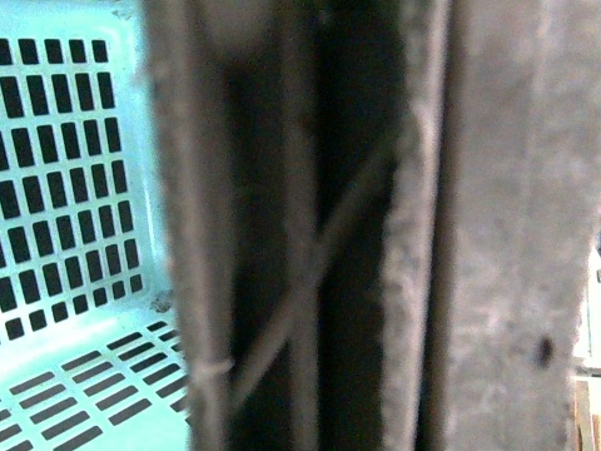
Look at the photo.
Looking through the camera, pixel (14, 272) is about 10 cm away.
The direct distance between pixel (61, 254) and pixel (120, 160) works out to 2 cm.
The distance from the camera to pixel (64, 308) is 10 cm.
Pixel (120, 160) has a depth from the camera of 11 cm.
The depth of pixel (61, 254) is 10 cm.
